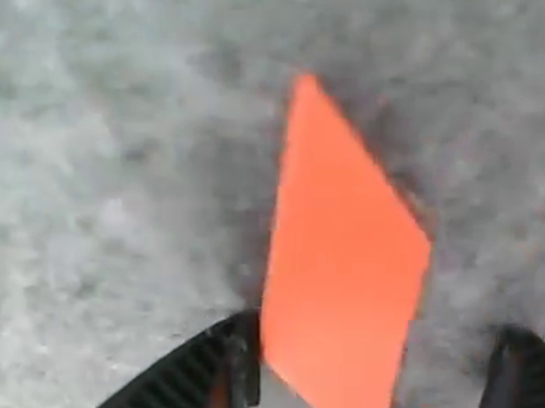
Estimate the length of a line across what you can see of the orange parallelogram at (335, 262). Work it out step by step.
Physical span ≈ 2.7 cm
Endpoints: (269, 254), (425, 275)
Span in the image = √((425 − 269)² + (275 − 254)²) = 157 px
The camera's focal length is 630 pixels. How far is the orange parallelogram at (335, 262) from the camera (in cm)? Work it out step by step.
Distance = focal length × physical span / span in the image = 630 × 2.7 / 157 = 10.8 cm
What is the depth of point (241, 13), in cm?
9.6
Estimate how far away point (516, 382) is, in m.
0.106
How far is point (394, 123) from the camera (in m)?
0.103
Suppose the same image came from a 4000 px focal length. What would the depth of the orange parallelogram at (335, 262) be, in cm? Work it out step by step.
Distance = focal length × physical span / span in the image = 4000 × 2.7 / 157 = 68.8 cm
